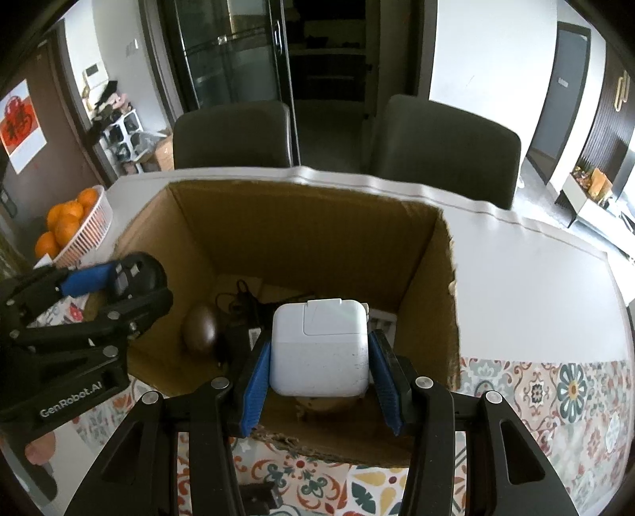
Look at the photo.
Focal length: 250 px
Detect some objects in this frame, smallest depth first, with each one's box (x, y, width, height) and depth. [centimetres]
1. brown cardboard box: [115, 180, 344, 286]; 18.6 cm
2. brown computer mouse: [181, 302, 41, 54]; 22.5 cm
3. dark gray chair: [173, 101, 119, 68]; 45.1 cm
4. dark gray chair: [370, 95, 151, 114]; 48.1 cm
5. brown cardboard box: [154, 135, 21, 36]; 128.8 cm

